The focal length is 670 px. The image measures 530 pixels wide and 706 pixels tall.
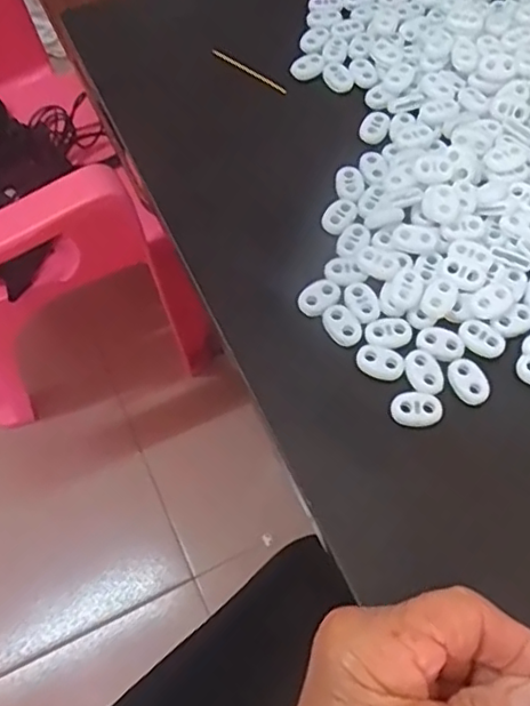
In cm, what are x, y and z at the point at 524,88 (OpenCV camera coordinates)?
(15.0, -15.3, 38.2)

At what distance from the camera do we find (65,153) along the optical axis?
98.4 centimetres

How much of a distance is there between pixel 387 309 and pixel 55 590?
193.0 cm

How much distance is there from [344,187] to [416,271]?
2.54 inches

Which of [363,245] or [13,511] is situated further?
[13,511]

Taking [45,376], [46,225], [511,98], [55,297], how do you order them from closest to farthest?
[511,98] < [46,225] < [55,297] < [45,376]

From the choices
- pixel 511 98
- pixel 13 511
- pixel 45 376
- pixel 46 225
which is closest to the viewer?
pixel 511 98

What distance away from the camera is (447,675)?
0.762ft

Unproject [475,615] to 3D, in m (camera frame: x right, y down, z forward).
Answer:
(0.068, 0.084, 0.221)

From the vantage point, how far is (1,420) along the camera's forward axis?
1157mm

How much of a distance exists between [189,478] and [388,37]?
0.828m

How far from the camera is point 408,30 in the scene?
414 mm

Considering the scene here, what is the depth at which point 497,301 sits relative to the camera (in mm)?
324

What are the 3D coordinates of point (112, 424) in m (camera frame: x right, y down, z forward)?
(-0.266, 0.124, 1.180)

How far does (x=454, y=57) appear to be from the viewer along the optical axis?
39.2cm

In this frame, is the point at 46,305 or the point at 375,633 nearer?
the point at 375,633

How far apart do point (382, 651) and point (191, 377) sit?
3.285ft

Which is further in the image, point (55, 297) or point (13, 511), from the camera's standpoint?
point (13, 511)

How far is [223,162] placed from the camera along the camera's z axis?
1.287ft

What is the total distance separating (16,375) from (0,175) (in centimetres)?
30.8

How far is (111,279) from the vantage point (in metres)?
0.961

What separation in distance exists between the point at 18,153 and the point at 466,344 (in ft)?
2.856

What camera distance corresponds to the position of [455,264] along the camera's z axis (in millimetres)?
333
